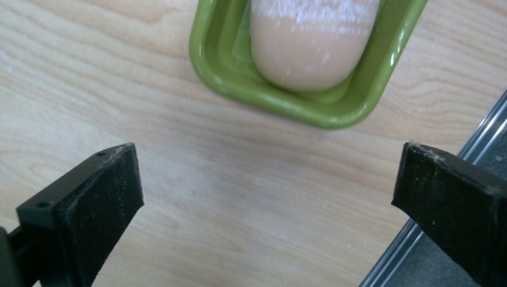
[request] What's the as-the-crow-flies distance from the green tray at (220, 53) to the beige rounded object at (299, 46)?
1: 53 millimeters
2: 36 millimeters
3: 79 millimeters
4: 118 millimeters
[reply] 2
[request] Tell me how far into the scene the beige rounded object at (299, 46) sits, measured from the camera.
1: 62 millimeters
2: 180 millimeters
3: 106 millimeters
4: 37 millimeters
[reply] 3
